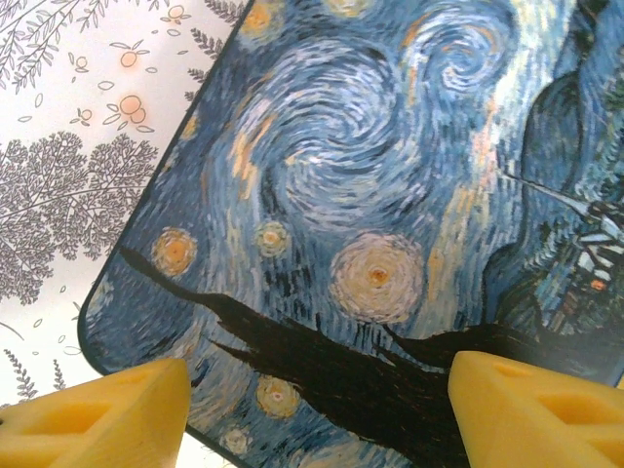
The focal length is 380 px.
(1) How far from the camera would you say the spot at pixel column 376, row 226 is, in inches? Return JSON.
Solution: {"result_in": 4.1}
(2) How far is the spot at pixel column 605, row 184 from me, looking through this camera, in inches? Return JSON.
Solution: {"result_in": 3.7}
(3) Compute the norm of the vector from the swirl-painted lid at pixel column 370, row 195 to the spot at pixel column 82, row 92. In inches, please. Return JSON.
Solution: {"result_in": 7.0}
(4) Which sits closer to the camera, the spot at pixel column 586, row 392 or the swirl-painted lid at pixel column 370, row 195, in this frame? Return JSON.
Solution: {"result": "spot at pixel column 586, row 392"}
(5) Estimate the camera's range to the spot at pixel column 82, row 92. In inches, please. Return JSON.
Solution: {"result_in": 7.7}
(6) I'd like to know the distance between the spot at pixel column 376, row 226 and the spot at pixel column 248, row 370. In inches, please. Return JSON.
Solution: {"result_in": 2.2}
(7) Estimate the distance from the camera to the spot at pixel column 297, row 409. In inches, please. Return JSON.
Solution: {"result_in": 4.2}
